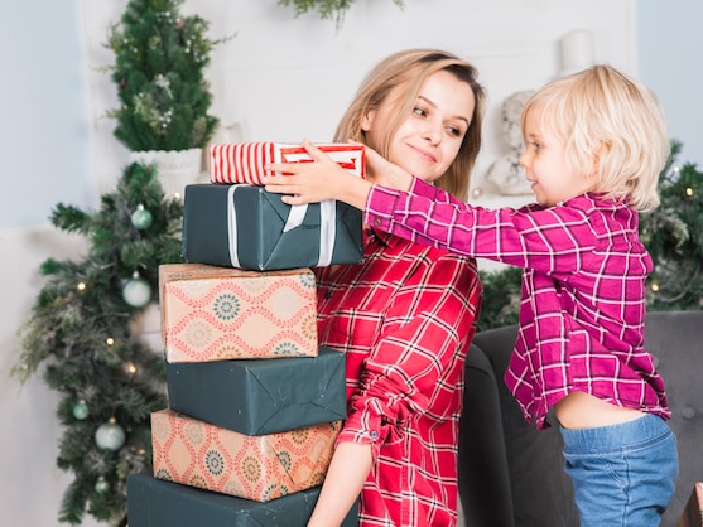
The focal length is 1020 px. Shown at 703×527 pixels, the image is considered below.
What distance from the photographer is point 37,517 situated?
2.81 m

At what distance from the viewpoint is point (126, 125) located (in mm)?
2917

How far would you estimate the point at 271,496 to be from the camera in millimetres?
1460

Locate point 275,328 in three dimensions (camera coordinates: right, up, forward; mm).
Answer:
(-108, -93, 1454)

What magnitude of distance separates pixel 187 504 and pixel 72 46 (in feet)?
6.50

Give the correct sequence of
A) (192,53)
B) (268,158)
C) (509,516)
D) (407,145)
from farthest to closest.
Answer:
(192,53) > (509,516) > (407,145) > (268,158)

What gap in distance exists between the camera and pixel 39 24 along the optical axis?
9.48ft

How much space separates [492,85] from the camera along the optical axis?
3.16 meters

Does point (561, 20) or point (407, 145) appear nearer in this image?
point (407, 145)

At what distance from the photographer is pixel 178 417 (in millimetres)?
1575

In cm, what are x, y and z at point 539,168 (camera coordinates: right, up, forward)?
(31, 16, 168)

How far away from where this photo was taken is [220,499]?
148cm

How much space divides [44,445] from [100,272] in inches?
21.7

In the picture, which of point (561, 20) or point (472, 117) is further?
point (561, 20)

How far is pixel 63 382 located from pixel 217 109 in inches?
39.5

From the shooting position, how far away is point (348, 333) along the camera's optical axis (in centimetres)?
169

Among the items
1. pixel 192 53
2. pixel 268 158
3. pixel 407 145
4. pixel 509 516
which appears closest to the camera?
pixel 268 158

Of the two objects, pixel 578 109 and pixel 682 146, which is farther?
pixel 682 146

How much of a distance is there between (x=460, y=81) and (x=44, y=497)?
1782 mm

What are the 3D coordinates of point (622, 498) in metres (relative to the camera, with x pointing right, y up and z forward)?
(0.44, -0.38, 1.64)

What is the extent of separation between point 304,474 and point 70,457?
1.46 meters

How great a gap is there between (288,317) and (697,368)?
4.19ft

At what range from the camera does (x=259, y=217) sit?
56.3 inches
